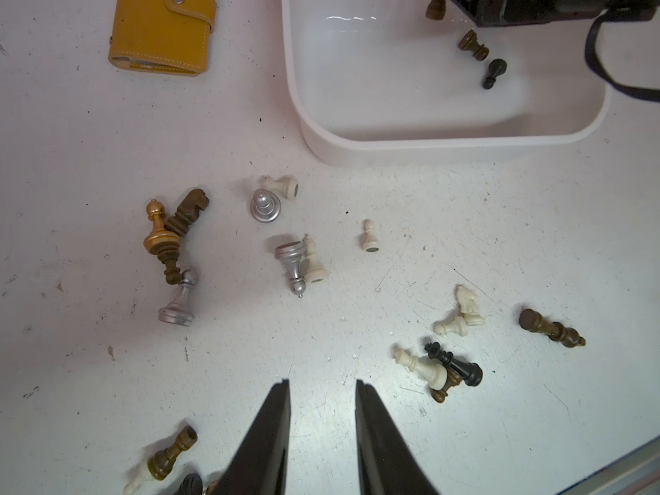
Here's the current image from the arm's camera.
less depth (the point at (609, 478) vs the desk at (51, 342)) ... the desk at (51, 342)
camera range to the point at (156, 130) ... 23.1 centimeters
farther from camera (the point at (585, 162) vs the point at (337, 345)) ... the point at (585, 162)
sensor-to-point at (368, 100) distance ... 25.6 centimeters
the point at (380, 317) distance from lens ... 23.9 centimeters
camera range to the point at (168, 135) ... 23.1 centimeters
